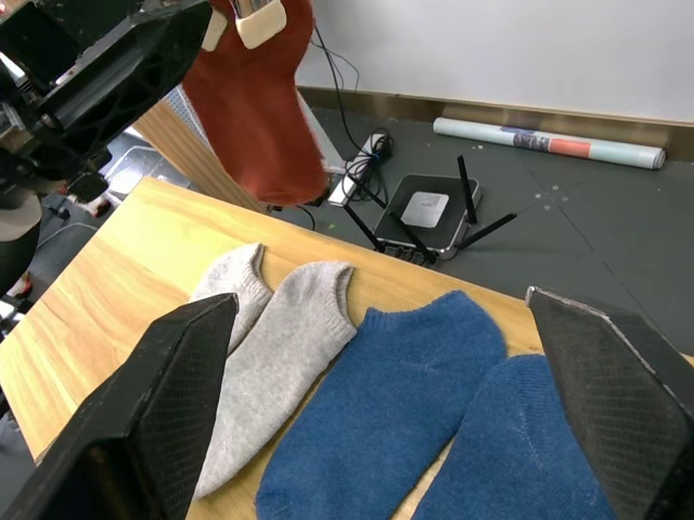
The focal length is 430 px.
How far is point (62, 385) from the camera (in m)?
0.43
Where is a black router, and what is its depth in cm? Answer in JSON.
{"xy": [428, 211], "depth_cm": 110.8}
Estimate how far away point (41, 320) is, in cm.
52.4
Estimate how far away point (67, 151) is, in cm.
15.7
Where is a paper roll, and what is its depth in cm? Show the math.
Position in the image: (547, 142)
Endpoints: (433, 128), (665, 159)
Span in the image = sqrt((665 - 433)^2 + (159 - 128)^2) = 234 px
Real span: about 60.8 cm
Depth = focal length * real span / span in the image = 430 * 60.8 / 234 = 111.7 cm
